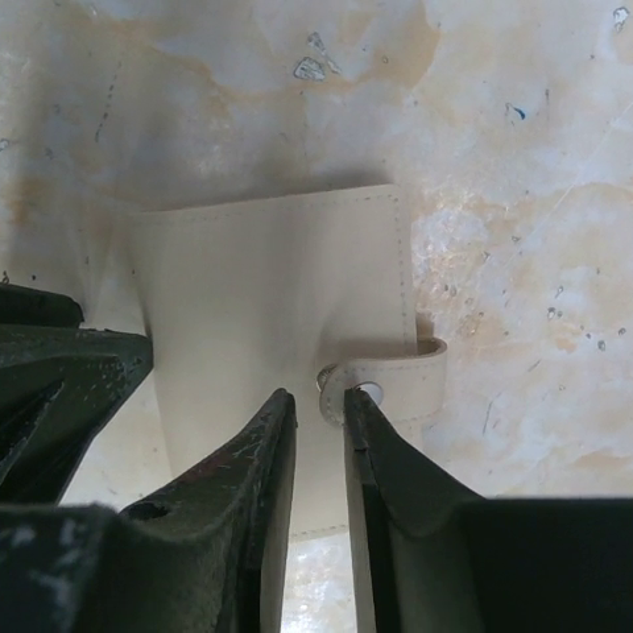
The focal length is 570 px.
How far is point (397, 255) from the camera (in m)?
0.163
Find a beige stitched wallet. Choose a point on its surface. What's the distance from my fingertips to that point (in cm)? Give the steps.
Where the fingertips would meet: pixel (321, 399), depth ≈ 14.9 cm
Beige stitched wallet: pixel (276, 293), depth ≈ 15.7 cm
Forward = object depth - fingertip depth = 15.7 - 14.9 = 0.8 cm
Right of the fingertips ≈ -1.3 cm
Down from the fingertips ≈ -2.8 cm
Distance = √(forward² + right² + down²) = √(0.8² + (-1.3)² + (-2.8)²) = 3.2 cm
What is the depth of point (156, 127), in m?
0.154
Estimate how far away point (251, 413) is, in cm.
16.8
